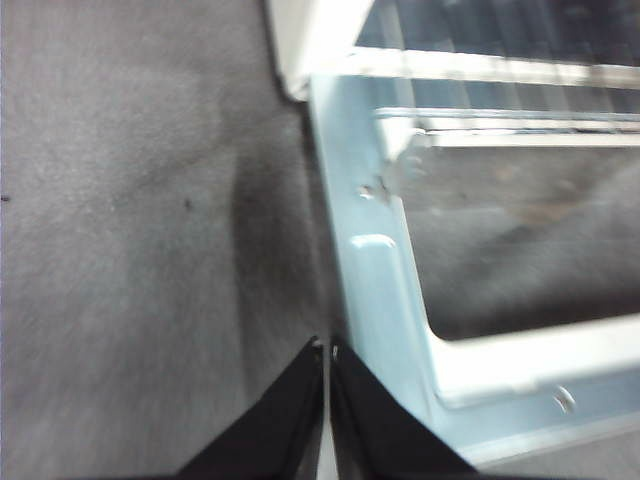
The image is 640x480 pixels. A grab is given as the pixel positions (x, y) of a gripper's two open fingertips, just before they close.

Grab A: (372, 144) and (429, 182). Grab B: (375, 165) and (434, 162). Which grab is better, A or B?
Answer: A

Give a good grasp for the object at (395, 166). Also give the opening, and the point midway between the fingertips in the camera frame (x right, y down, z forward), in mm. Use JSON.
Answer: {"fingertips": [[368, 144], [431, 186]], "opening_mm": 33, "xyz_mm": [31, -32, 197]}

